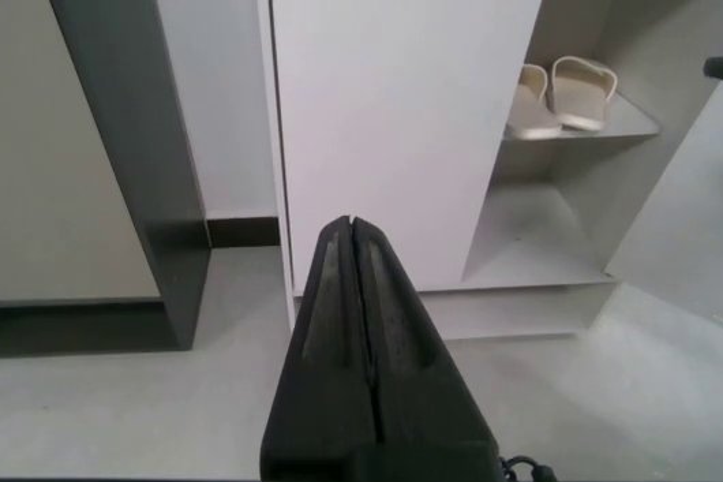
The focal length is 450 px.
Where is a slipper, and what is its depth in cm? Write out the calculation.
Location: (584, 79)
Edge pixels: (551, 86), (608, 100)
Size in the image = sqrt((608 - 551)^2 + (100 - 86)^2) = 59 px
True size ≈ 7.5 cm
Depth = focal length * true size / size in the image = 450 * 7.5 / 59 = 57.2 cm
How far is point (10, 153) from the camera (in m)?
0.481
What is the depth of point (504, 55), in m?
0.428
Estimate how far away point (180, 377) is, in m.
0.697
